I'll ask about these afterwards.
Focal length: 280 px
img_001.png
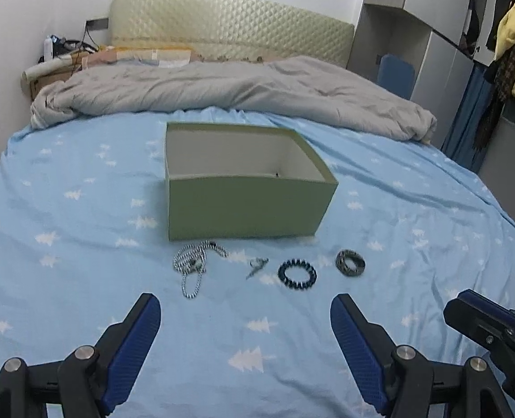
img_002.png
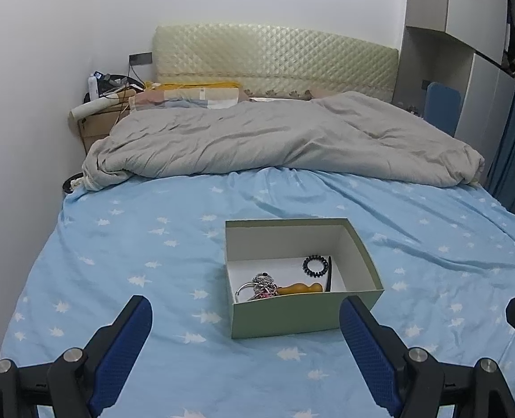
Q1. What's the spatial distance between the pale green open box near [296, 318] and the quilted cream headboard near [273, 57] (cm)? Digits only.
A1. 174.7

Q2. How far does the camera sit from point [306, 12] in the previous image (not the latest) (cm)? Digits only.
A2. 161.9

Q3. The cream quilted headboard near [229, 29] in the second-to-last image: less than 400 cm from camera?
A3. yes

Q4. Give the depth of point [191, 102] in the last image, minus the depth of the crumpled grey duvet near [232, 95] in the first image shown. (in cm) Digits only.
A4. 59.6

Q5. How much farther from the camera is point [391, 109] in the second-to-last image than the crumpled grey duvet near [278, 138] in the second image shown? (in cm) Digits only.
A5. 16.1

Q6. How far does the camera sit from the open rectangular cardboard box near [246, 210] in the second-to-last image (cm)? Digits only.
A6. 38.4

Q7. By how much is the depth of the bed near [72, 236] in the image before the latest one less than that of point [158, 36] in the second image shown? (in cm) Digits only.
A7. 116.0

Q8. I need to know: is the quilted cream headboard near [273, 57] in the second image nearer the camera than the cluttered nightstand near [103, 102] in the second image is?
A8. no

